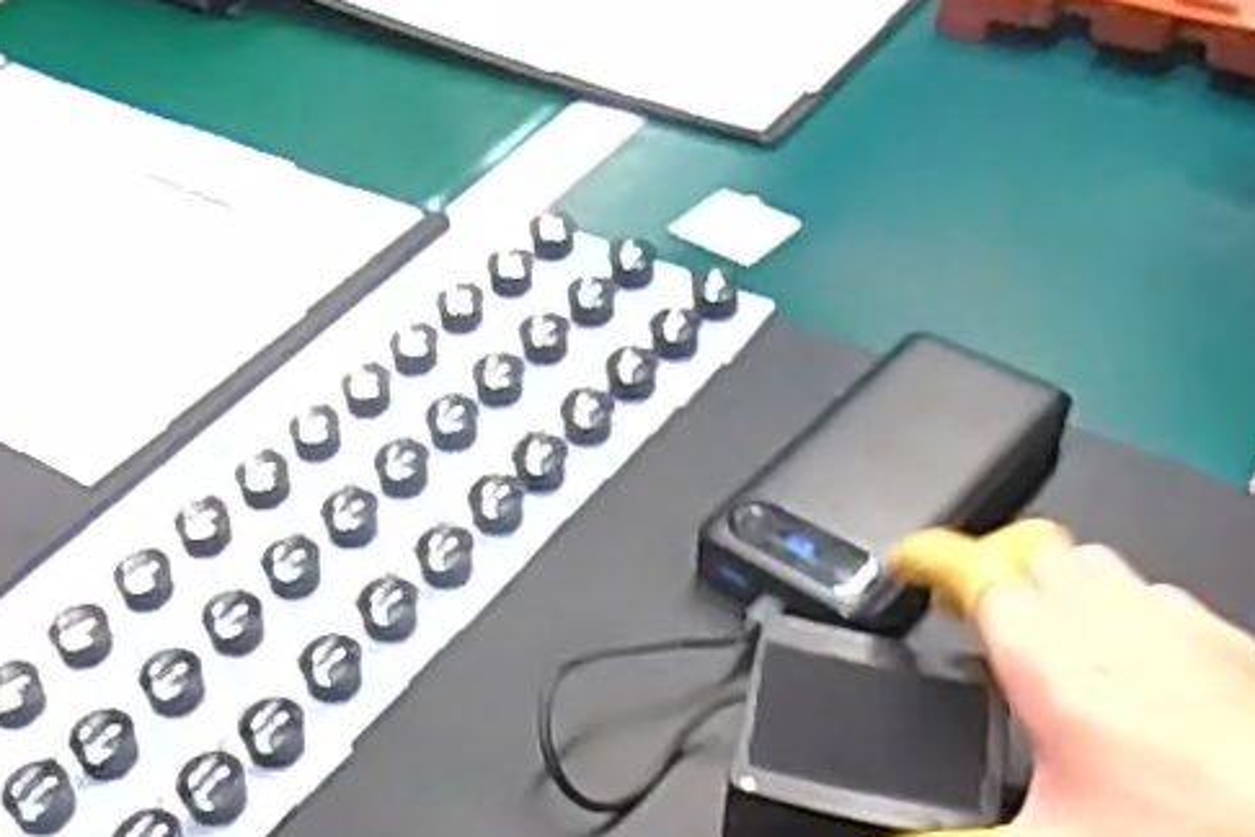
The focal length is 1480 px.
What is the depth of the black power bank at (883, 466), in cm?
56.6
